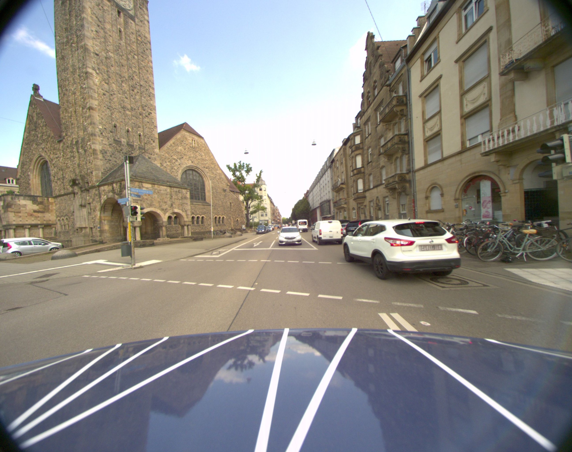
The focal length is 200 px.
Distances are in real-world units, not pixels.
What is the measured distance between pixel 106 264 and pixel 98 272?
2.28 metres

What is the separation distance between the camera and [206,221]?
36691 millimetres

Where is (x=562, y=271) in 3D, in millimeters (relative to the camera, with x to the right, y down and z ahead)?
(7223, 1133, 5271)

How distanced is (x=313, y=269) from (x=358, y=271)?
1571mm

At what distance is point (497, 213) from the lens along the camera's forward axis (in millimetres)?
11953

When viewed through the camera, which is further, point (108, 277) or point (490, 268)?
point (108, 277)

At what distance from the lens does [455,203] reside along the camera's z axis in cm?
1387

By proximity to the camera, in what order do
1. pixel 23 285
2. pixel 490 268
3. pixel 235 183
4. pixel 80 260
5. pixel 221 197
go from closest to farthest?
pixel 490 268 < pixel 23 285 < pixel 80 260 < pixel 221 197 < pixel 235 183

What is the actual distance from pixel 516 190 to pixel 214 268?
50.5 ft

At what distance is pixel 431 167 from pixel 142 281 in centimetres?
2005

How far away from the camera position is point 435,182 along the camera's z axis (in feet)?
51.2

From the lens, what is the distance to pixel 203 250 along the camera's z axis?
15.9 metres

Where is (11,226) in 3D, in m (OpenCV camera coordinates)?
(-30.80, -0.19, 22.48)

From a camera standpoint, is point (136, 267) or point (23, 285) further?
point (136, 267)

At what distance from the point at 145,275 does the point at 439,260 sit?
10.2 meters

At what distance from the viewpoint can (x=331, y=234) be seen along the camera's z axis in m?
13.8

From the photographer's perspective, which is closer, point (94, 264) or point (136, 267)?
point (136, 267)

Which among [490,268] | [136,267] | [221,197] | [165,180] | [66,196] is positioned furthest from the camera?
[221,197]

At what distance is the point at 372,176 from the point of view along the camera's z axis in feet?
89.0

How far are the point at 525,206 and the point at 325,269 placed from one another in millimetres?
11164

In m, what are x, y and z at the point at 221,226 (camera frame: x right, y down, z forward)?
(-13.12, -0.30, 39.95)

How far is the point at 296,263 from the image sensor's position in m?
8.82

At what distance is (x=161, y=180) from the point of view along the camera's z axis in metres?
22.4
